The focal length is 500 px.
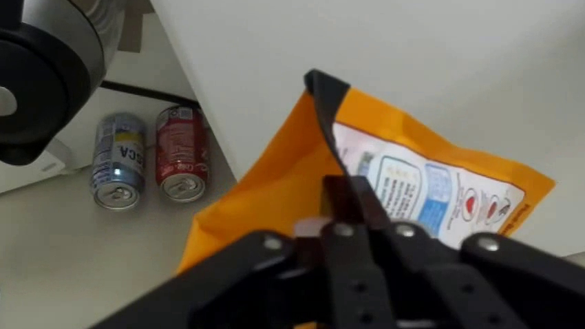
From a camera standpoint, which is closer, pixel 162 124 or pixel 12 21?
pixel 12 21

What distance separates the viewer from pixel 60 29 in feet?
1.132

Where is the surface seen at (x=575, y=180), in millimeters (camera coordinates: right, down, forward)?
(185, 10, 351)

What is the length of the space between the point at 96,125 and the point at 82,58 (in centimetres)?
32.5

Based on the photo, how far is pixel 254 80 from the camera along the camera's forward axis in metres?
0.257

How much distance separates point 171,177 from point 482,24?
1.387 feet

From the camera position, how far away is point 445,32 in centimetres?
25.2

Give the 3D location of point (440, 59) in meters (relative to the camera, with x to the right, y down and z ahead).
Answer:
(0.074, -0.054, 0.263)

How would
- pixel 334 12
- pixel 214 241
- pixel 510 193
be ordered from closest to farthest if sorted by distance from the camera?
pixel 214 241 < pixel 510 193 < pixel 334 12

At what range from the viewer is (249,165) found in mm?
300

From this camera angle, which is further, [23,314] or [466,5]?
[23,314]

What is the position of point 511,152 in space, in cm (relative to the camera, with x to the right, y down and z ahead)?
(13.2, -0.8, 32.0)

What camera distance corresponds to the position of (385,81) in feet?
0.881

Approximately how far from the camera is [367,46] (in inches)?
9.90

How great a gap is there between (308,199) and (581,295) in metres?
0.086

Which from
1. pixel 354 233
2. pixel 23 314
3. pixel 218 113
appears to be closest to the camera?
pixel 354 233

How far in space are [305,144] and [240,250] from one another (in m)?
0.068

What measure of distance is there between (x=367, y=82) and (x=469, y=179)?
88 millimetres

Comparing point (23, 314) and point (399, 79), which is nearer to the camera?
point (399, 79)

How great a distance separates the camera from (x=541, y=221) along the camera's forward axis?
0.383 meters

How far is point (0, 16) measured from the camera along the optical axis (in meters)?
0.310

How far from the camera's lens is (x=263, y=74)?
0.255 m

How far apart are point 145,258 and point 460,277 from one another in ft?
1.815
